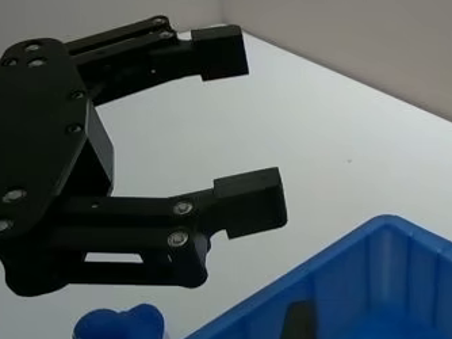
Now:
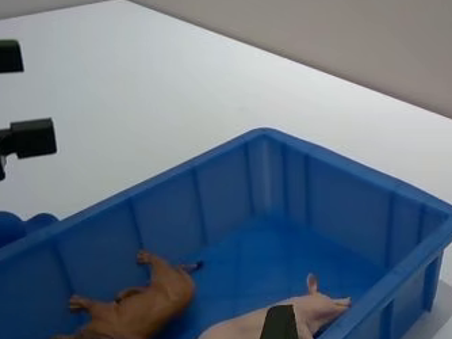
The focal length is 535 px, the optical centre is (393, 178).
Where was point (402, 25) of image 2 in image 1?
out of view
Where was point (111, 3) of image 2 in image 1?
hidden
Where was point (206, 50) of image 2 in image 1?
[308, 86]
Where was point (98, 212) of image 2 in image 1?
[207, 338]
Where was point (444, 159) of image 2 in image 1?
out of view
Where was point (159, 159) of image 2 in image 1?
hidden
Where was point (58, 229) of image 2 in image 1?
out of view
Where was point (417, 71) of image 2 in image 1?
out of view
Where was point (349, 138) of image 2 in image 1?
out of view
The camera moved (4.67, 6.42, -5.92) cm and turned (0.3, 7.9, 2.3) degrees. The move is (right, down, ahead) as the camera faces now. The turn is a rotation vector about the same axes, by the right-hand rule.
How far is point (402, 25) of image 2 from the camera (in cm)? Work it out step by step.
In image 1: out of view, so can't triangulate
Estimated depth ≈ 58.4 cm
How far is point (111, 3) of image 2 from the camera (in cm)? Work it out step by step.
In image 1: hidden, so can't triangulate
Estimated depth ≈ 82.1 cm
